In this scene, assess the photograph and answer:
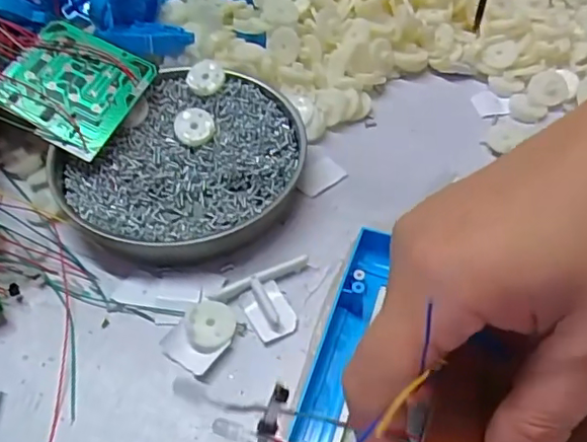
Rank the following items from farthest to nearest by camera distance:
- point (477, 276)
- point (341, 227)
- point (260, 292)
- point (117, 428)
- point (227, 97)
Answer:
point (227, 97) > point (341, 227) > point (260, 292) > point (117, 428) > point (477, 276)

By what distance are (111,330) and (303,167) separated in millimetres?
136

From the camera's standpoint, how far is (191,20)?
1.320 ft

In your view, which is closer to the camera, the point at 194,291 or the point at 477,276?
the point at 477,276

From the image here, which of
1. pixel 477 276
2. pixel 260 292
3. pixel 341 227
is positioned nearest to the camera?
pixel 477 276

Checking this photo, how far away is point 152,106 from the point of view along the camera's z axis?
356 mm

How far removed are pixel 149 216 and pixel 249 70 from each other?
0.366ft

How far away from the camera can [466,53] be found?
38.8 centimetres

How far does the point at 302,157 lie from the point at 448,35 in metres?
0.142

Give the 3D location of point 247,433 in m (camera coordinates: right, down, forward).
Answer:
(-0.019, 0.088, 0.248)

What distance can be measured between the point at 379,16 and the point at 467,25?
0.067 meters

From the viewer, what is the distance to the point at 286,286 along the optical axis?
293mm

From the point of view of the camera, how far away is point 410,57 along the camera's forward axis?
1.284 ft

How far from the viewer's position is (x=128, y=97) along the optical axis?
34.2cm

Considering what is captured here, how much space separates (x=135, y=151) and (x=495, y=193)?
23.0cm

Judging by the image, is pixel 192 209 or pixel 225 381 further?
pixel 192 209

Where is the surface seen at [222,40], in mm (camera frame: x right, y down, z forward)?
(-45, -115, 378)

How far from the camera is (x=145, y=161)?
1.110 ft

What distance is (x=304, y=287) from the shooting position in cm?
29.4

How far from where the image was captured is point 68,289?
0.962 ft

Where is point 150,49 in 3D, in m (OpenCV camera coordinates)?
(-0.087, -0.104, 0.361)

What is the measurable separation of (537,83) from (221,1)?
8.33 inches
